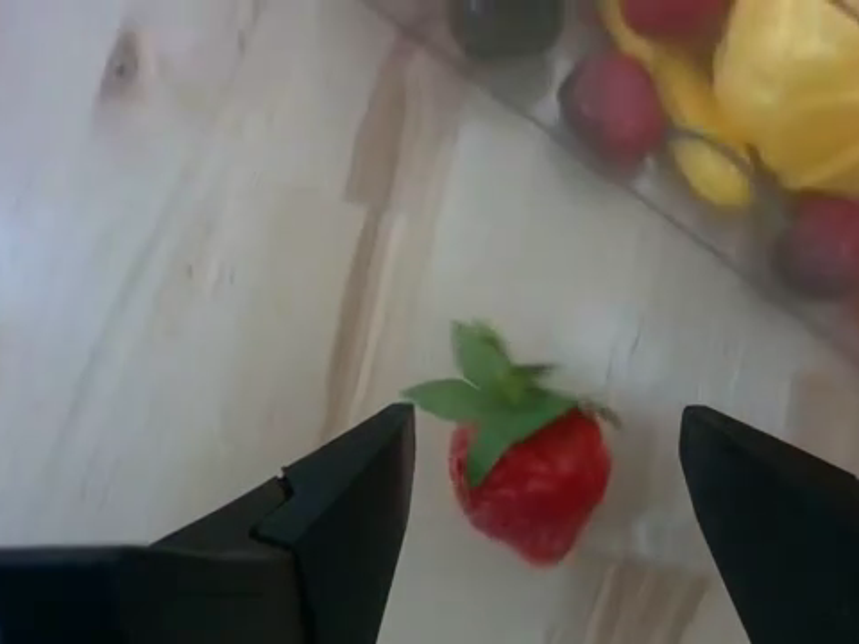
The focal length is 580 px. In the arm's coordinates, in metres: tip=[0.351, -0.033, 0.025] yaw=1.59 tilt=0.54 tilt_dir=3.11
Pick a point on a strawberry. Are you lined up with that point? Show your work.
Strawberry: pixel (530, 458)
Spot straight below the gripper: (547, 429)
Gap right in the picture ≈ -0.003 m
Gap up in the picture ≈ -0.006 m
Picture right, in the arm's axes = (cos(yaw), sin(yaw)) = (cos(1.59), sin(1.59)) = (-0.019, 1.000)
Picture up, in the arm's axes = (-sin(yaw), cos(yaw)) = (-1.000, -0.019)
Move = gap right * picture right + gap up * picture up = -0.003 * (-0.019, 1.000) + (-0.006) * (-1.000, -0.019) = (0.006, -0.003) m
Goal = tip + move = (0.351, -0.033) + (0.006, -0.003) = (0.357, -0.036) m
Distance to move = sqrt(0.006^2 + (-0.003)^2) = 0.007 m
Lined up (within 0.02 m)? 0.007 < 0.02, so yes
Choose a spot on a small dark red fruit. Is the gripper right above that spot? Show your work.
Small dark red fruit: pixel (609, 99)
Spot straight below the gripper: (547, 429)
Gap right in the picture ≈ 0.015 m
Gap up in the picture ≈ 0.075 m
Picture right, in the arm's axes = (cos(yaw), sin(yaw)) = (cos(1.59), sin(1.59)) = (-0.019, 1.000)
Picture up, in the arm's axes = (-sin(yaw), cos(yaw)) = (-1.000, -0.019)
Move = gap right * picture right + gap up * picture up = 0.015 * (-0.019, 1.000) + 0.075 * (-1.000, -0.019) = (-0.075, 0.014) m
Goal = tip + move = (0.351, -0.033) + (-0.075, 0.014) = (0.276, -0.019) m
Distance to move = sqrt((-0.075)^2 + 0.014^2) = 0.076 m
Lined up (within 0.02 m)? 0.076 >= 0.02, so no
